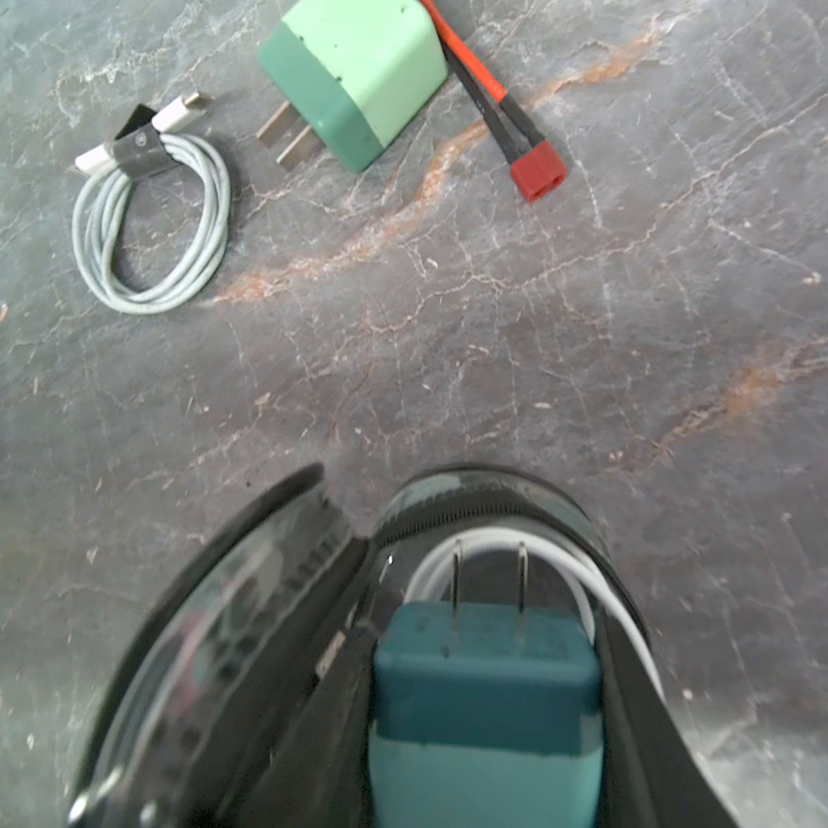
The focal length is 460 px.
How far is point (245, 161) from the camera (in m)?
0.177
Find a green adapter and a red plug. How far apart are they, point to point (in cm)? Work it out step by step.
Green adapter: pixel (353, 56), depth: about 13.6 cm
Red plug: pixel (537, 170), depth: about 13.7 cm
Difference in the image plane: about 6.2 cm
Depth difference = 13.7 - 13.6 = 0.1 cm
Distance = sqrt(difference in the image plane^2 + depth difference^2) = sqrt(6.2^2 + 0.1^2) = 6.2 cm
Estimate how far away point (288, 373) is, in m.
0.161
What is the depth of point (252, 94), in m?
0.179
